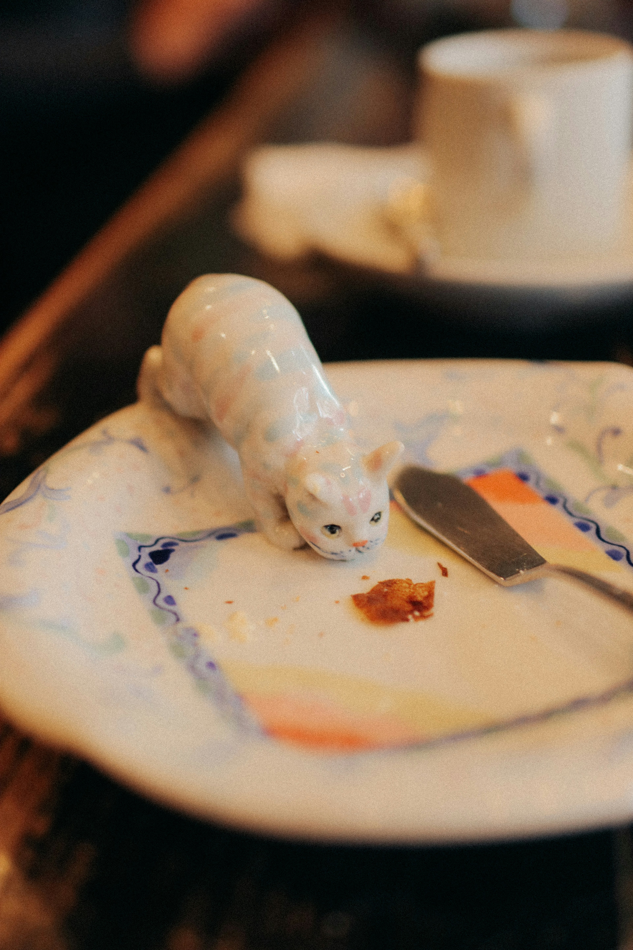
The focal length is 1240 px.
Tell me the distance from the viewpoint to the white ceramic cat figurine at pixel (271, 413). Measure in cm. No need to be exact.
29 cm.

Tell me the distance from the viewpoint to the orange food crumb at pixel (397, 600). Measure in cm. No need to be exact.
28 cm.

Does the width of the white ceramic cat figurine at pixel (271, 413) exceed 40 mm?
No.

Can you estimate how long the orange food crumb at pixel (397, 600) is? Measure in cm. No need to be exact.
2 cm.

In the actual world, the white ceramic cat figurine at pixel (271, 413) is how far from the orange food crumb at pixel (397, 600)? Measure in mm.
53 mm.

